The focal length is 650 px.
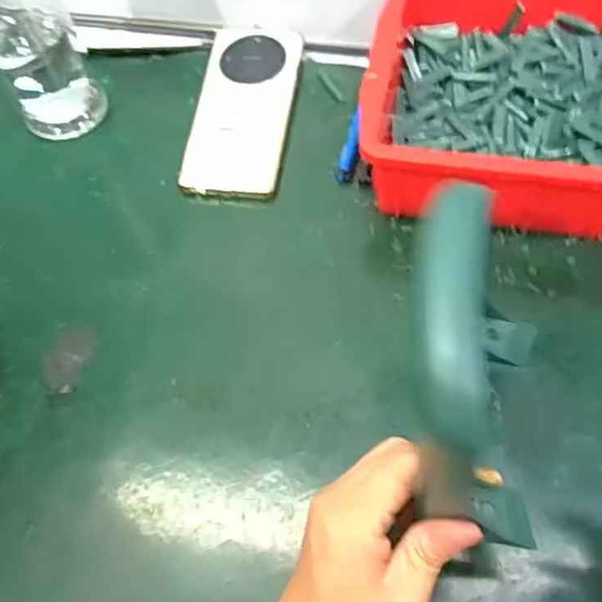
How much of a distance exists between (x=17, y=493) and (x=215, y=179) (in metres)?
0.266

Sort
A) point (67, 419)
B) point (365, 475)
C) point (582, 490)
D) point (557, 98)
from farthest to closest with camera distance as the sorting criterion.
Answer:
point (557, 98) → point (67, 419) → point (582, 490) → point (365, 475)

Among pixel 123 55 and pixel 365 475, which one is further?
pixel 123 55

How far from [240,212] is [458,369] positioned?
0.329 m

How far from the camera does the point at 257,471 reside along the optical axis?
1.320 feet

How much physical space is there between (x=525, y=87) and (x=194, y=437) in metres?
0.359

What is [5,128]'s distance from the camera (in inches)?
22.84

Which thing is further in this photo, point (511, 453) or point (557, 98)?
point (557, 98)

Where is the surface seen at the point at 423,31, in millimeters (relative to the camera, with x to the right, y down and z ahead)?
(99, -208, 528)

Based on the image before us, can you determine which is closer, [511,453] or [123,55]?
[511,453]

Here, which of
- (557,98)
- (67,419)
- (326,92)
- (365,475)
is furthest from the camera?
(326,92)

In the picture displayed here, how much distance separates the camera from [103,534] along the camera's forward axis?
0.387 metres

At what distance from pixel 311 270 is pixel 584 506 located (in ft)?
0.793

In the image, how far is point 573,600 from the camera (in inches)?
13.54

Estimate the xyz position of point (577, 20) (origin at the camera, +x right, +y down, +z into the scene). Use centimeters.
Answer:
(21.3, -20.9, 50.2)

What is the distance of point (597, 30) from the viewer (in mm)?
501

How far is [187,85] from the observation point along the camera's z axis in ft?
1.899

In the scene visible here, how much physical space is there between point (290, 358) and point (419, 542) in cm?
17.8

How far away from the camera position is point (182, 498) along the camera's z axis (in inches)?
15.56

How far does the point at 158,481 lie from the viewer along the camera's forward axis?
1.316 ft

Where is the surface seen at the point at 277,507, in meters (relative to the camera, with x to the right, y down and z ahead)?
(-0.013, 0.129, 0.390)

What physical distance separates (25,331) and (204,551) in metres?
0.207

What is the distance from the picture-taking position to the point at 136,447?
419 millimetres
